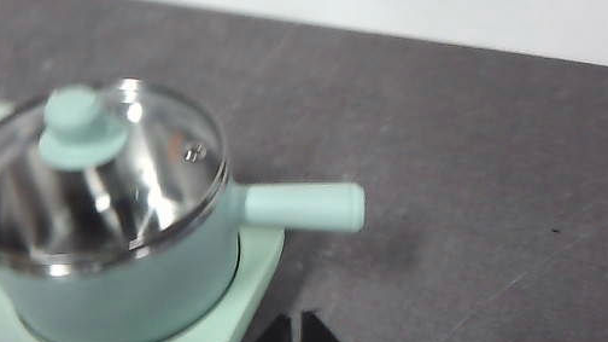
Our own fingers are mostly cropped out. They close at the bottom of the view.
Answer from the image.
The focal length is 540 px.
Along the tool axis, the pot at (99, 203) sits beyond the tool tip by 193 millimetres.
To reach the pot at (99, 203), the hand has to go left.
